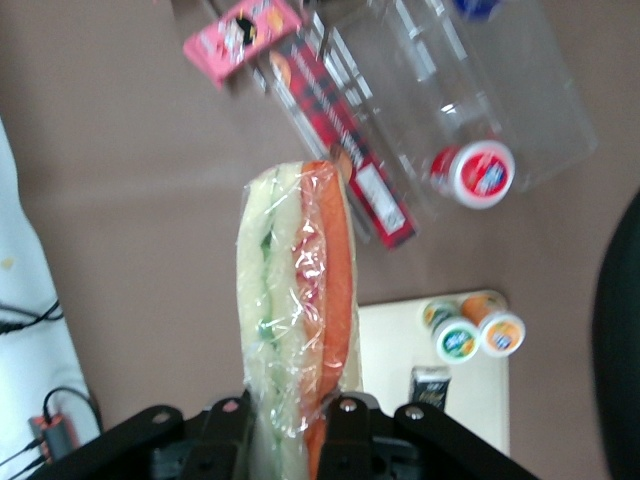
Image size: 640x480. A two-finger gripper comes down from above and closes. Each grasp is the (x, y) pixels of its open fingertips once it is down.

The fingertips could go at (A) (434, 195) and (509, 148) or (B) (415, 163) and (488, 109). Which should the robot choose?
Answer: A

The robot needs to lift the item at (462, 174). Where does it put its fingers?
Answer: [[461, 212], [483, 129]]

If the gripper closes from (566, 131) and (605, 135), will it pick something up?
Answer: Yes

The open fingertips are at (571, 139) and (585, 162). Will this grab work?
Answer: Yes

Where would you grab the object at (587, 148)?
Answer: [[562, 140], [605, 146]]

